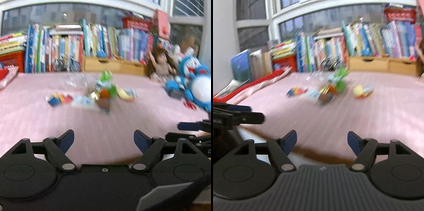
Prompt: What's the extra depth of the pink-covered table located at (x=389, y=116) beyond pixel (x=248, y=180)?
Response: Approx. 8.2 inches.

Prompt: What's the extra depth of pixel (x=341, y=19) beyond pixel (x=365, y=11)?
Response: Approx. 4.8 inches.

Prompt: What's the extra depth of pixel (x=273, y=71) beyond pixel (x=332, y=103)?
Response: Approx. 22.5 inches.

